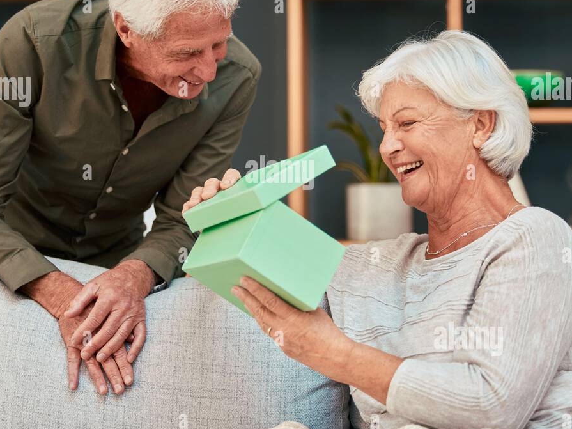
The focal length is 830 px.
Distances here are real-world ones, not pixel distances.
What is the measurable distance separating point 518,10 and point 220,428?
2.22m

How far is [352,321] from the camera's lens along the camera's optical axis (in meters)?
1.56

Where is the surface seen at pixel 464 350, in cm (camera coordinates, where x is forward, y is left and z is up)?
(131, -28, -21)

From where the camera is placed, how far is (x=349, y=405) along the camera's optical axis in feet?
5.27

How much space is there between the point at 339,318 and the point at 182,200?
52 cm

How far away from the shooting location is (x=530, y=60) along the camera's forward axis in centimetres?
314

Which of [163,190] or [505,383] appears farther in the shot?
[163,190]

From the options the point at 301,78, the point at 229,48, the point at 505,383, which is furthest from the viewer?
the point at 301,78

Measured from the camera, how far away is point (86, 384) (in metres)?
1.54

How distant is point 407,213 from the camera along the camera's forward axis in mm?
2867

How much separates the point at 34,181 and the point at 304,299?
948 mm

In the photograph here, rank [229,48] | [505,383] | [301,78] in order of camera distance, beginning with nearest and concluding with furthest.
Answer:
[505,383], [229,48], [301,78]

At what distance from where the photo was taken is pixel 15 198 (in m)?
1.98

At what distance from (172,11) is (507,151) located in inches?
26.5

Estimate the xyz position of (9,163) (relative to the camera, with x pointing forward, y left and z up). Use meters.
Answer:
(1.70, 0.56, 0.10)

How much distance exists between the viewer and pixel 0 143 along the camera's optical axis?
1676mm

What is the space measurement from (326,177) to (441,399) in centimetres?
202

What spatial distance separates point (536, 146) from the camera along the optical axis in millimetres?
3158

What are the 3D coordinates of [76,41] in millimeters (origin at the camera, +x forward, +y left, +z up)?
(1756, 443, 365)

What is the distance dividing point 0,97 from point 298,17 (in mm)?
1419

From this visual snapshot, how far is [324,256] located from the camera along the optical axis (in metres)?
1.29

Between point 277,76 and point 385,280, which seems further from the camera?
point 277,76
